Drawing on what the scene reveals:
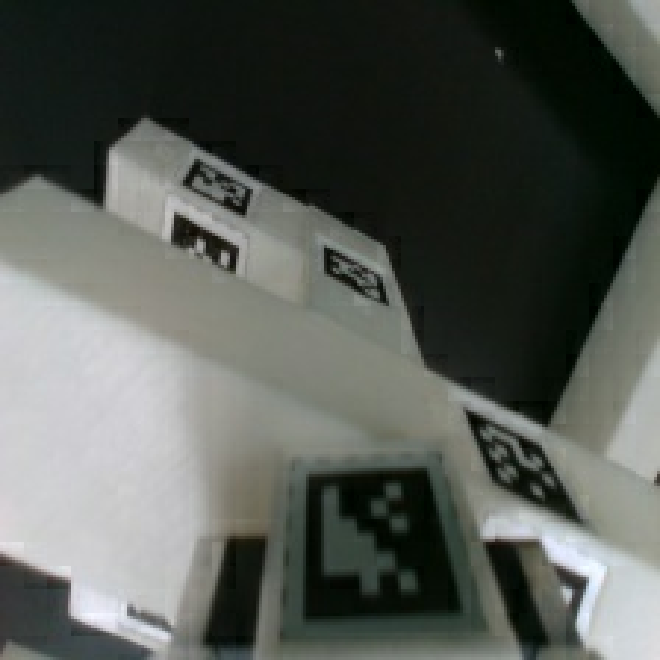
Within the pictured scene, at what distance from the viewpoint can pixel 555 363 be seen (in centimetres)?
18.7

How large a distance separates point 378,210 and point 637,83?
0.09 meters

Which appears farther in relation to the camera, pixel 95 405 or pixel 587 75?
pixel 587 75

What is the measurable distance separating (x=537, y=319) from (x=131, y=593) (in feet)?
0.51

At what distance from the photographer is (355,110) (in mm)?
166

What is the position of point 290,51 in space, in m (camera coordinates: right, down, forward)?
(-0.015, -0.053, 0.162)

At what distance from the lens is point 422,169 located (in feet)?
0.56

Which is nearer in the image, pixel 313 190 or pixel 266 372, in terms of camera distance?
pixel 266 372

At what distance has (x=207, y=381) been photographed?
0.08m

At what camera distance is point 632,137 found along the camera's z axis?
171 mm

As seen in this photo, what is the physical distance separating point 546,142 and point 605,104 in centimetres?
2.2

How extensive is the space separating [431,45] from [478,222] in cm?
4.1

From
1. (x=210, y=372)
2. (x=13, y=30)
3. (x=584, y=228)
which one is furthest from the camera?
(x=584, y=228)

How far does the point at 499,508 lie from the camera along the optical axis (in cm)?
8.1

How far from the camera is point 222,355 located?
84 mm

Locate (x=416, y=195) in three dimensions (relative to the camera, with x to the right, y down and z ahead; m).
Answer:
(0.031, -0.027, 0.173)

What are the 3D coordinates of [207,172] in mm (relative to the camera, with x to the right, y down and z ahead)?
(-38, -26, 139)

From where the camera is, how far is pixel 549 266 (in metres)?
0.18

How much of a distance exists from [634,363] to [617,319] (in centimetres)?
1.6

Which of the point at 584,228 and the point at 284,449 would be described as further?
the point at 584,228

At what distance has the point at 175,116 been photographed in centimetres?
16.4

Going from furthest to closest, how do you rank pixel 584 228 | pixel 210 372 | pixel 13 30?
pixel 584 228 → pixel 13 30 → pixel 210 372

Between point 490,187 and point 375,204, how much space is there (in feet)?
0.14
